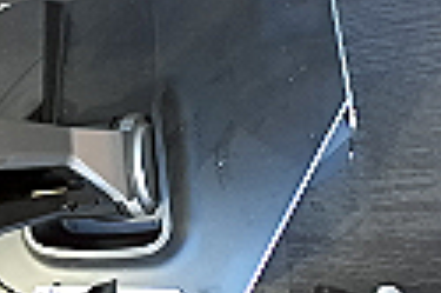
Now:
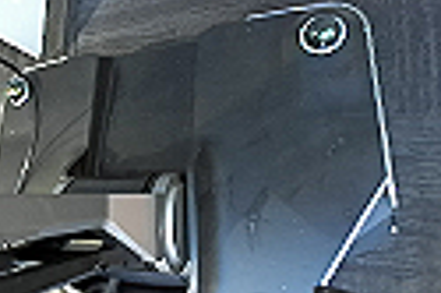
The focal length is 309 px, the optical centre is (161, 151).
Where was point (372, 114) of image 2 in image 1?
[330, 38]
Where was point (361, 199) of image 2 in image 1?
[323, 123]
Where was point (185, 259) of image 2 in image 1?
[156, 199]
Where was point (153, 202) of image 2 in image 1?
[120, 140]
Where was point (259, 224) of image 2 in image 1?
[227, 157]
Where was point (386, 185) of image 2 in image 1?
[346, 106]
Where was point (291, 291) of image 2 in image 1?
[258, 220]
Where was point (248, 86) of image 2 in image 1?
[209, 20]
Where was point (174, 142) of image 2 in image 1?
[136, 87]
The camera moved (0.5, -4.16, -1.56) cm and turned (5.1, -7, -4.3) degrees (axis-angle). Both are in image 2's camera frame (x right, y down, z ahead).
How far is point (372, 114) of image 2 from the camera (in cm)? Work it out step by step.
In image 1: (330, 38)
Lens distortion: small
With the camera's turn undone = (330, 38) rotated by (-5.1, 7, 4.3) degrees = (385, 76)
Disparity in y = 76 - 114 = -38 px
Pixels from centre = 76 - 151 = -75 px
Depth = (focal length × move down - pixels from centre × move ahead) / disparity = (309 × (-4.16) - (-75) × (-1.56)) / (-38) = (-1285.44 - 117) / (-38) = -1402.44 / (-38) = 36.9 cm
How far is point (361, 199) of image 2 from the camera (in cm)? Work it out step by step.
In image 1: (323, 123)
Lens distortion: small
With the camera's turn undone = (323, 123) rotated by (-5.1, 7, 4.3) degrees = (375, 164)
Disparity in y = 164 - 199 = -35 px
Pixels from centre = 164 - 151 = 13 px
Depth = (focal length × move down - pixels from centre × move ahead) / disparity = (309 × (-4.16) - 13 × (-1.56)) / (-35) = (-1285.44 - (-20.28)) / (-35) = -1265.16 / (-35) = 36.1 cm
